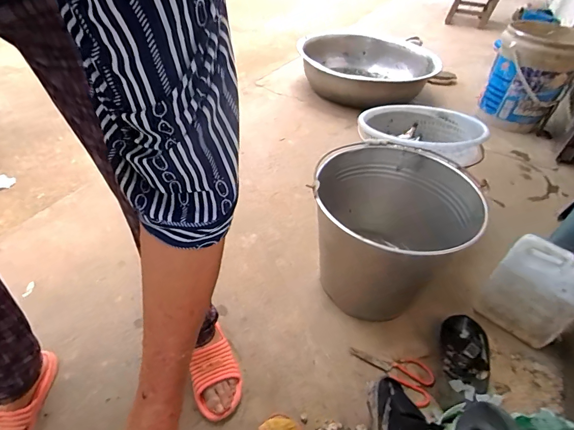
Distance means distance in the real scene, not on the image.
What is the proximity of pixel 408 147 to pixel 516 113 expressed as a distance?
911 millimetres

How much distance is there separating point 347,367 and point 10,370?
595 millimetres

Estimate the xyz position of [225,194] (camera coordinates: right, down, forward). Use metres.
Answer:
(-0.039, -0.013, 0.225)

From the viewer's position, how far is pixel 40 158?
1264mm

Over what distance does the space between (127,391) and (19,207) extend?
74.3cm

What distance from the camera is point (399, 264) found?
23.93 inches

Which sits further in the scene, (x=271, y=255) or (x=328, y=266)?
(x=271, y=255)

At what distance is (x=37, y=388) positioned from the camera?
0.610 metres

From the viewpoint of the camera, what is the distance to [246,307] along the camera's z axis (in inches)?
31.78

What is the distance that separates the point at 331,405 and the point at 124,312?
1.539ft

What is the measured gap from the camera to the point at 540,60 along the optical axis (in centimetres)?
137.7

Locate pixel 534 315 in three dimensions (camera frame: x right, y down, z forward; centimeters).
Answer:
(50.4, 20.6, 74.8)

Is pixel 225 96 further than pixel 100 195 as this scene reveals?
No

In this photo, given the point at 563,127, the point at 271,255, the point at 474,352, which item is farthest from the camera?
the point at 563,127

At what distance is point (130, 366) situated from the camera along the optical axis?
68.4cm

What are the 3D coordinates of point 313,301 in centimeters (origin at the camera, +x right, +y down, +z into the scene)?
(6.0, 19.8, 81.9)

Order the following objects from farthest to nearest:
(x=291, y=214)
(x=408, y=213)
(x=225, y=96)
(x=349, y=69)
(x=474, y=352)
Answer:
(x=349, y=69)
(x=291, y=214)
(x=408, y=213)
(x=474, y=352)
(x=225, y=96)

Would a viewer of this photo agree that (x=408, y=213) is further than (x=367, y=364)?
Yes

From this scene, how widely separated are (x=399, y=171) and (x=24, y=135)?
143.7 cm

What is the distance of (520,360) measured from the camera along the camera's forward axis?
0.772 metres

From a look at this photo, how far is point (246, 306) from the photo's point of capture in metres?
0.810

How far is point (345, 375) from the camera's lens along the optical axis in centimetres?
71.3

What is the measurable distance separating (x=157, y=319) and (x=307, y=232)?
0.763m
